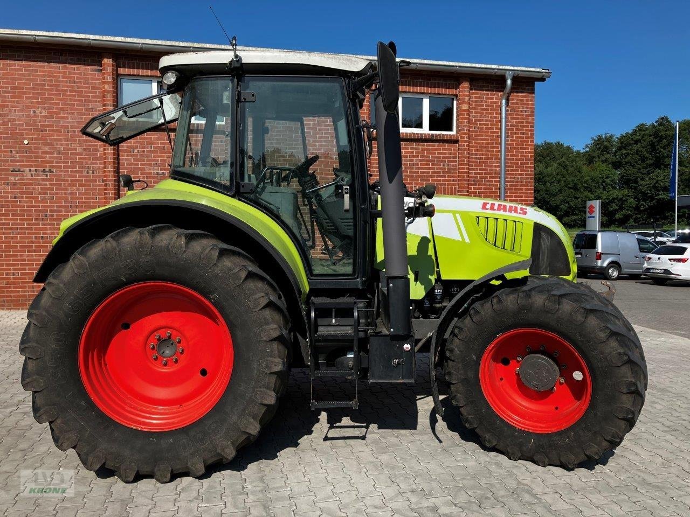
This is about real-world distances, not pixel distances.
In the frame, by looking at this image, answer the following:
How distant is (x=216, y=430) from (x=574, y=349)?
224cm

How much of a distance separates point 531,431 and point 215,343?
210 centimetres

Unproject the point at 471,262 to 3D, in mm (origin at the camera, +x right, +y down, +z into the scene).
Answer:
(966, 27, 4082)

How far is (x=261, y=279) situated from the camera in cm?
321

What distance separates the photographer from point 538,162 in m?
69.5

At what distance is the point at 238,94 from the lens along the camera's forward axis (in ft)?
11.8

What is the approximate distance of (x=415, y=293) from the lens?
4039 mm

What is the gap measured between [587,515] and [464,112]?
30.4 feet

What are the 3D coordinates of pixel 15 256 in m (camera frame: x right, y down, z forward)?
(-5.64, -0.04, 9.20)

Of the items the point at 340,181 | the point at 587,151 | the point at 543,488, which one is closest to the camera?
the point at 543,488

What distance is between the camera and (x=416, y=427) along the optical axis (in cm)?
408

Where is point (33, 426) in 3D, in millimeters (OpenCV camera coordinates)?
(-2395, 1292, 4129)

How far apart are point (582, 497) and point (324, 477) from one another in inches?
58.5

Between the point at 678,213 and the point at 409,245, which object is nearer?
the point at 409,245

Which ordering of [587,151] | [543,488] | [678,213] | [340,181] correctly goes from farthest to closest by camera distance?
1. [587,151]
2. [678,213]
3. [340,181]
4. [543,488]

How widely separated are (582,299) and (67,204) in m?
8.78

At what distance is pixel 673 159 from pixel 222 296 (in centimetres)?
3053

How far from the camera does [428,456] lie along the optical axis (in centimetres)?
357

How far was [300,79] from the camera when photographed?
11.9 ft

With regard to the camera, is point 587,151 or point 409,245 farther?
point 587,151

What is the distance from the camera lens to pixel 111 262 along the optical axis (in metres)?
3.15

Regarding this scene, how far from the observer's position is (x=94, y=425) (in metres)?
3.17

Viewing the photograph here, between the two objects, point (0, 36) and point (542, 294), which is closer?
point (542, 294)
